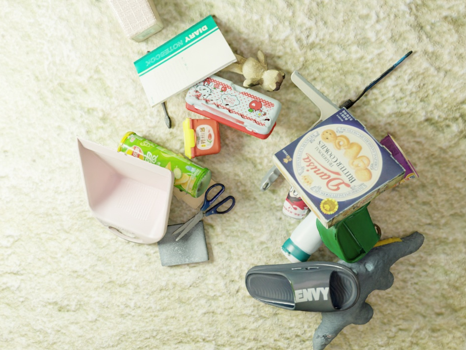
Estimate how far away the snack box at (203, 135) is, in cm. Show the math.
Opposite edges: (190, 117), (190, 158)
Real span parallel to the image plane ≈ 9.2 cm
Span in pixels = 158 − 117 = 41 px
Focal length ≈ 460 px
Depth = focal length × real span ÷ span in pixels = 460 × 9.2 ÷ 41 = 103.2 cm
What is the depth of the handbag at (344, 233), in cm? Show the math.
Opposite edges: (324, 244), (376, 227)
Real span parallel to the image plane ≈ 11.3 cm
Span in pixels = √((376 − 324)² + (244 − 227)²) = 55 px
Depth = focal length × real span ÷ span in pixels = 460 × 11.3 ÷ 55 = 94.5 cm
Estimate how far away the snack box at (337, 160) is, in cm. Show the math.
Opposite edges: (298, 194), (377, 140)
Real span parallel to the image plane ≈ 18.9 cm
Span in pixels = √((377 − 298)² + (194 − 140)²) = 96 px
Depth = focal length × real span ÷ span in pixels = 460 × 18.9 ÷ 96 = 90.6 cm
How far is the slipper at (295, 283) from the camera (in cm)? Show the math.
Opposite edges: (246, 286), (359, 286)
Real span parallel to the image plane ≈ 24.1 cm
Span in pixels = 359 − 246 = 113 px
Depth = focal length × real span ÷ span in pixels = 460 × 24.1 ÷ 113 = 98.1 cm
